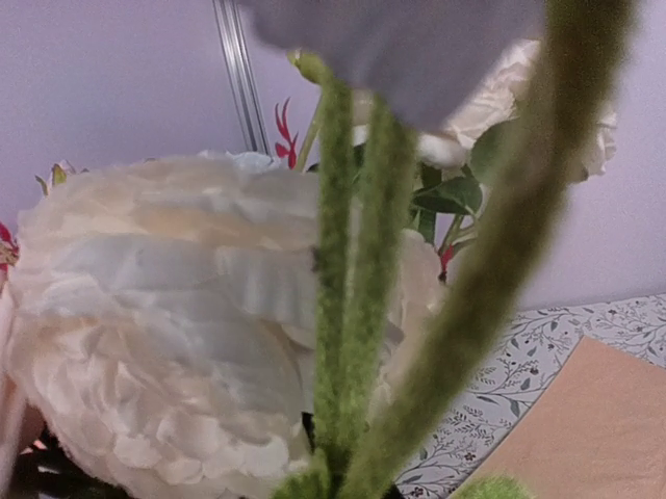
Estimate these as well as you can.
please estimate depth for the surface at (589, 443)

Approx. 0.357 metres

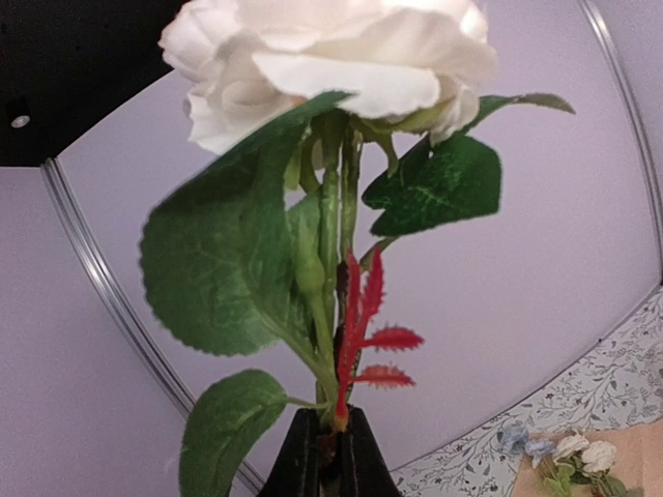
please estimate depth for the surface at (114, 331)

Approx. 0.530 metres

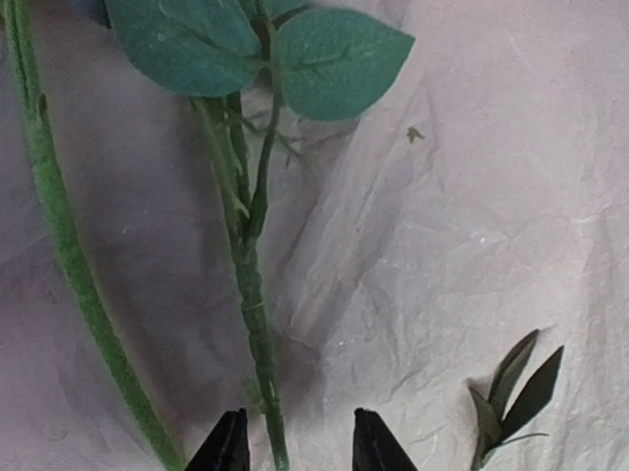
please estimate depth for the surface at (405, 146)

Approx. 0.116 metres

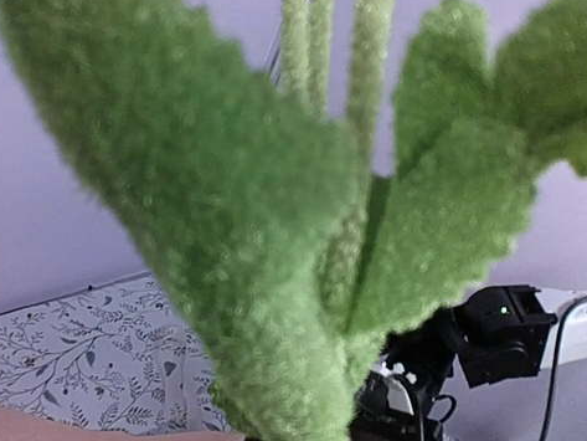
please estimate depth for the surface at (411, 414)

Approx. 0.274 metres

